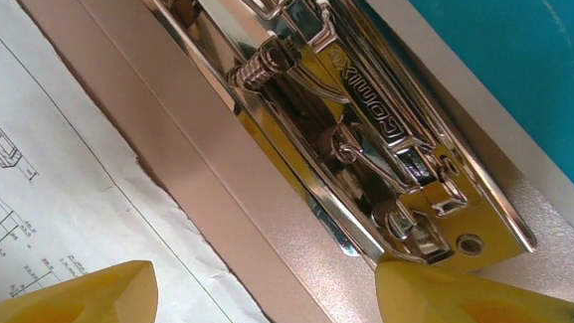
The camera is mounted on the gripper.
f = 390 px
Q1. To make 'the chrome metal clip at (340, 90) is ___ the camera than the printed sheets at (22, 191)' false, which would you put in the blank, closer to or farther from?
A1. farther from

Q2. Stretching a string straight from the camera to each, which of the printed sheets at (22, 191) or the chrome metal clip at (340, 90) needs more string?
A2. the printed sheets

Q3. Sweeping the chrome metal clip at (340, 90) away from the printed sheets at (22, 191) means moving it which way in the image, right or left?
A3. right

Q4. If the printed sheets at (22, 191) slid into the folder at (141, 90), which way would the folder at (141, 90) get knocked from the camera's view, left or right?
A4. right

Q5. If this photo were printed on thin paper and held up to a light, would the folder at (141, 90) look to the left or right of the chrome metal clip at (340, 90) when seen from the front?
A5. left

